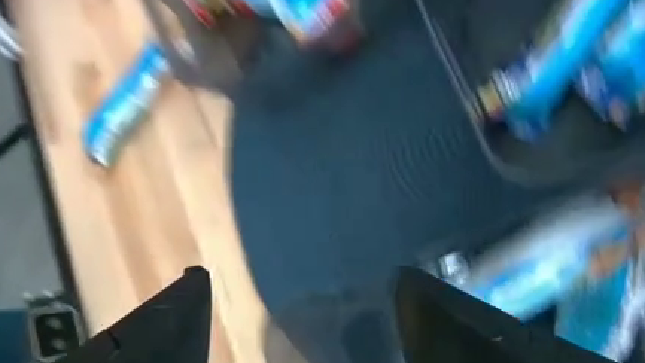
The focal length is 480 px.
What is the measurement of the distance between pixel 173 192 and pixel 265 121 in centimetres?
9.9

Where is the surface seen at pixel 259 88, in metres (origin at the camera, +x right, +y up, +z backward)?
(-0.047, 0.068, -0.356)

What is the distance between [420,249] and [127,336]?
0.24 m

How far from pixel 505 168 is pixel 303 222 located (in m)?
0.13

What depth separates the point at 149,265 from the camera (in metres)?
0.38

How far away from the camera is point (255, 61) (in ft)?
1.19

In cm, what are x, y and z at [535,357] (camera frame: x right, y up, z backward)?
(2.9, -2.4, -6.8)

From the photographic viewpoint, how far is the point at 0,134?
1.85m

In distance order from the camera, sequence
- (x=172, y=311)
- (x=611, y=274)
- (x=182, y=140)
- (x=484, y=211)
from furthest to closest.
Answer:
(x=182, y=140) → (x=484, y=211) → (x=611, y=274) → (x=172, y=311)

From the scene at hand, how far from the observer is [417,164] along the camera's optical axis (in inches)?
11.98

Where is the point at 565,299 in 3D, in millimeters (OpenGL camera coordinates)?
(114, -57, -241)

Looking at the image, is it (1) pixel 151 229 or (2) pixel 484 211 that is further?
(1) pixel 151 229

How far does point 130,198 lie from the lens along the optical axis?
401 millimetres

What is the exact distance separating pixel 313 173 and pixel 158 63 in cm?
16.3

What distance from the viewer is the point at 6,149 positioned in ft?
5.99

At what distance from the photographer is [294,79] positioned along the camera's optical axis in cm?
33.5

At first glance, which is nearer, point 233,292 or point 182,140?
point 233,292

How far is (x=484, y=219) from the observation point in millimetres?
283

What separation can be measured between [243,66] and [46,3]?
276 mm

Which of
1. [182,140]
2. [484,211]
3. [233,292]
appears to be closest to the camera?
[484,211]

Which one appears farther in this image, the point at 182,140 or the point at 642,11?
the point at 182,140

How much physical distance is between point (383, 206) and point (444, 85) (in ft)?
0.27

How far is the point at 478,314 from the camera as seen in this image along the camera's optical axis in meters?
0.08
